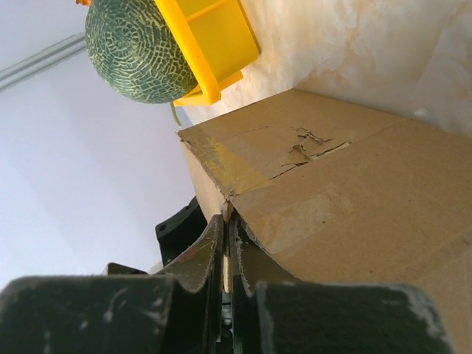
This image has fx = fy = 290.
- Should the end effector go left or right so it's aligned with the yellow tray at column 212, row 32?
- Left.
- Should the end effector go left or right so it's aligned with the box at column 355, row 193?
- Right.
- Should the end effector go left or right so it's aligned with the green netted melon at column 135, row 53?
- Left.
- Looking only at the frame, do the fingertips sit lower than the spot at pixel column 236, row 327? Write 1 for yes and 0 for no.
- 0.
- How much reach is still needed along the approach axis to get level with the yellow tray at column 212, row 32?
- 14.6 cm.
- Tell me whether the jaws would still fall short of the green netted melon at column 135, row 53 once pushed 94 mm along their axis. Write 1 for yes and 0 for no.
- 1
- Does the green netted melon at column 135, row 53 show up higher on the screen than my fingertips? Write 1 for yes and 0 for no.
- 1.
